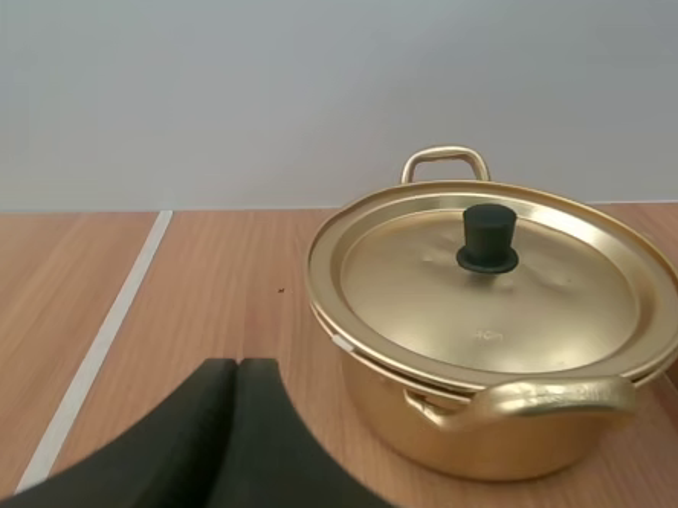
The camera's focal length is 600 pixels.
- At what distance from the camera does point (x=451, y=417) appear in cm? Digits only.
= 22.8
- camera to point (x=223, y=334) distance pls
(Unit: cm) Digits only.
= 35.3
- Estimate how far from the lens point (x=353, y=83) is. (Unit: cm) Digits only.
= 43.2
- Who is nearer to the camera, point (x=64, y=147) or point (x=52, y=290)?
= point (x=52, y=290)
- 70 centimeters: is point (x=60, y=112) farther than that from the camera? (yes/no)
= No
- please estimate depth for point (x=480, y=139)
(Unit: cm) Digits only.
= 45.9
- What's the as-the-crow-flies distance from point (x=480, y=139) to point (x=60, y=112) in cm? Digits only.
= 32.4
